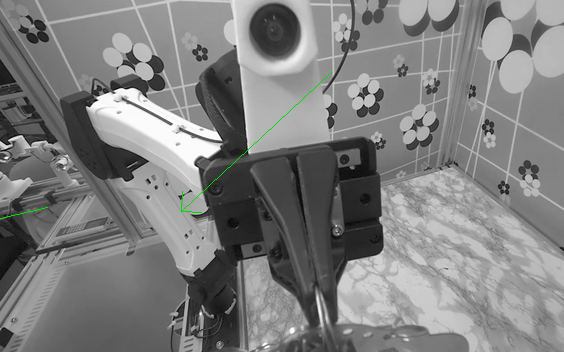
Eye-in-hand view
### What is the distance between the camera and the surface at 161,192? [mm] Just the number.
461

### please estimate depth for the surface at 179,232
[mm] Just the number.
482

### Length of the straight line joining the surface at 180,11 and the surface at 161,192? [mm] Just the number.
382

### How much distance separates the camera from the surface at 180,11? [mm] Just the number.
630

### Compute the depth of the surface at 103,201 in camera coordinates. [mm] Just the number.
705

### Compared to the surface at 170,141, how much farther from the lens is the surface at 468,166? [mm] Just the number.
467

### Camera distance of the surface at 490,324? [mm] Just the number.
463

